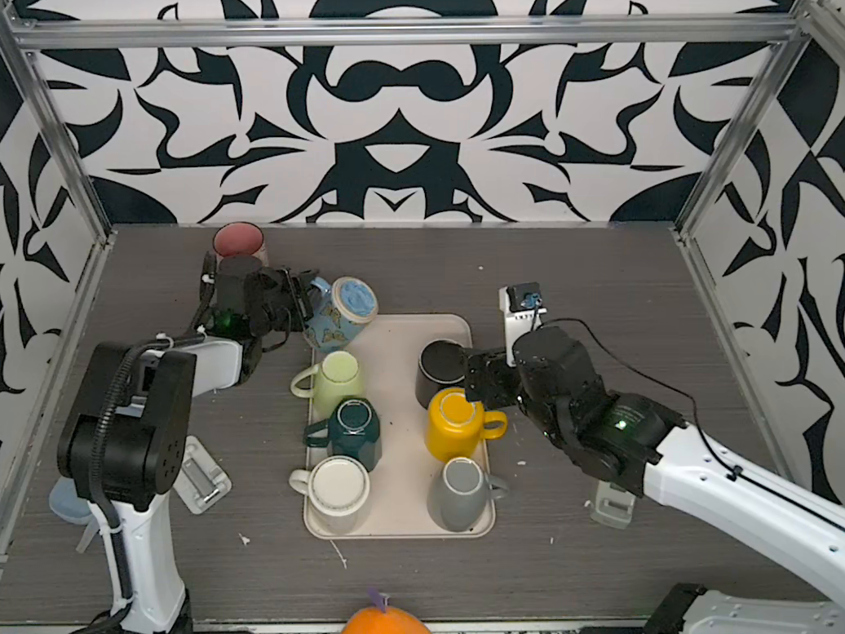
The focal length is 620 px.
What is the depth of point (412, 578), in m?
0.82
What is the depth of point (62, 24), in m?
0.97
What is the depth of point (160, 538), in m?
0.60
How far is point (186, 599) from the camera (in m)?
0.68
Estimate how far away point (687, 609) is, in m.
0.66
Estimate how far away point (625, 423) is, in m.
0.57
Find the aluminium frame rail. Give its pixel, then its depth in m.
(27, 31), 0.939 m
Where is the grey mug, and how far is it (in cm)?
(457, 495), 79.1 cm
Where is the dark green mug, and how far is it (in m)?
(353, 428), 0.837 m
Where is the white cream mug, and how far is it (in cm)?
(336, 489), 81.5 cm
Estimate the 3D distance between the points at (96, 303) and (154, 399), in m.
0.75
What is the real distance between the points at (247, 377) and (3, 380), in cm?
44.6
